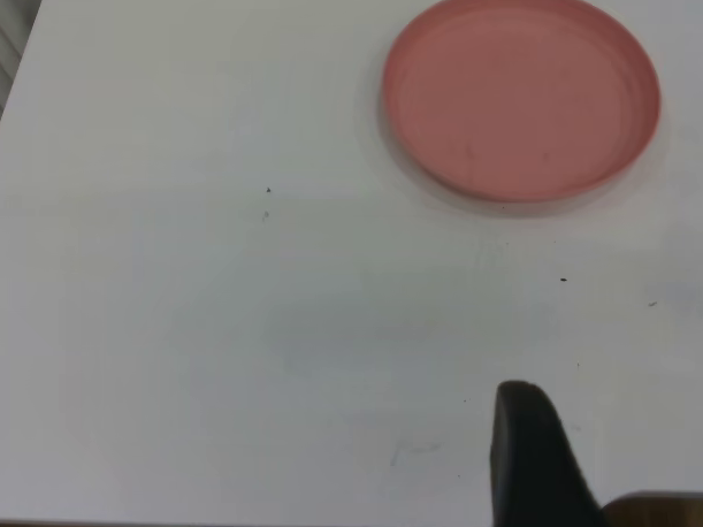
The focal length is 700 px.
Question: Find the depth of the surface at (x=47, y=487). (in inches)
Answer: The surface at (x=47, y=487) sits about 16.5 in away.

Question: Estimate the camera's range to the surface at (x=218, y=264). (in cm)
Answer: About 48.3 cm.

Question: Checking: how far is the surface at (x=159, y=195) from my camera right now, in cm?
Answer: Approximately 51.1 cm.

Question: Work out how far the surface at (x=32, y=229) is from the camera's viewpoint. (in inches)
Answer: 19.8 in, roughly.

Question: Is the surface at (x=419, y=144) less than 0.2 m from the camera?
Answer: Nope

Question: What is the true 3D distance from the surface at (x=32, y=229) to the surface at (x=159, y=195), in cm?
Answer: 8.9 cm

